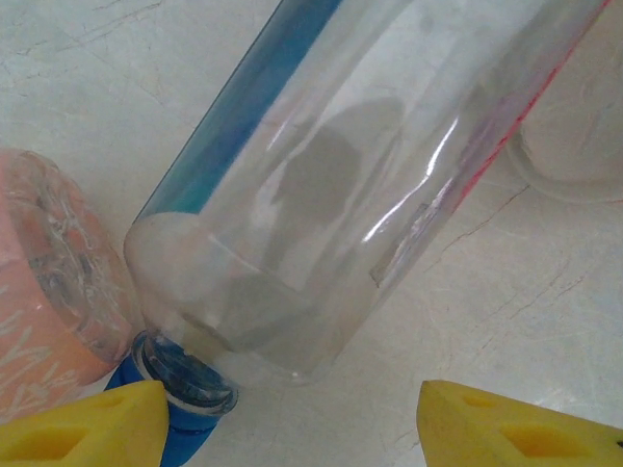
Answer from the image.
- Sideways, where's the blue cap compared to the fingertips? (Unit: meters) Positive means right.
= -0.025
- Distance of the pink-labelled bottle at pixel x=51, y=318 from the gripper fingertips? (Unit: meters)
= 0.053
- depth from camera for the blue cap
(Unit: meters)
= 0.098
